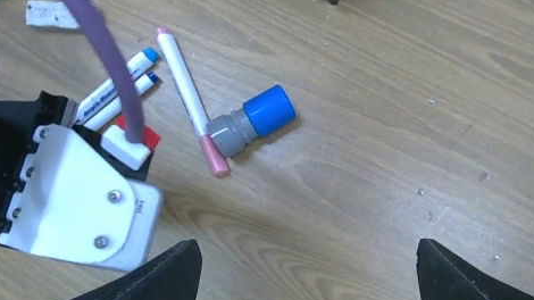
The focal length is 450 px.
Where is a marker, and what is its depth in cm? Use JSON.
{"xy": [168, 46], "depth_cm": 34.0}
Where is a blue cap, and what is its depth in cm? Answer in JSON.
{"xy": [269, 111], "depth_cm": 31.4}
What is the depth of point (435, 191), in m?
0.327
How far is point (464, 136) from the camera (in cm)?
33.0
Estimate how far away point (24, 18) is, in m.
0.359
